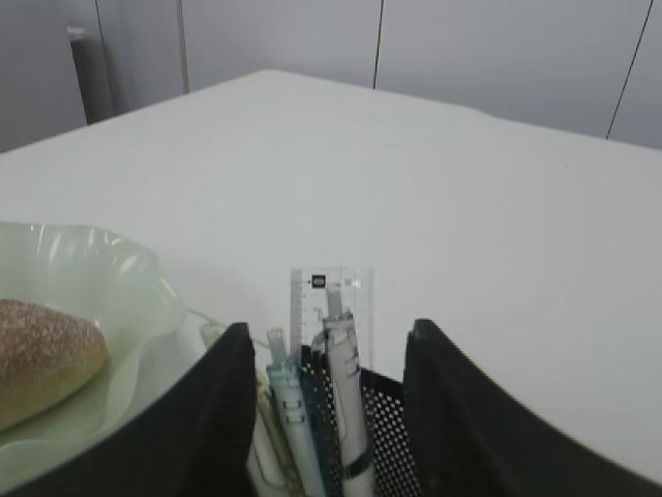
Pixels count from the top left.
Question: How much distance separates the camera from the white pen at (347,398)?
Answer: ~16.3 centimeters.

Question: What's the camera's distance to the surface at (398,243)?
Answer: ~45.0 centimeters.

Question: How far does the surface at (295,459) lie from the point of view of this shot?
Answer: ~15.7 centimeters.

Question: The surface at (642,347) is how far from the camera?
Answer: ~34.5 centimeters.

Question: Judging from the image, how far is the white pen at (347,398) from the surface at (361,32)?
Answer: ~82.0 centimeters.

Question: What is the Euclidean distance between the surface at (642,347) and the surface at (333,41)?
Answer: ~73.3 centimeters.

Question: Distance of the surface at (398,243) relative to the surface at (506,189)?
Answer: ~17.2 centimeters.

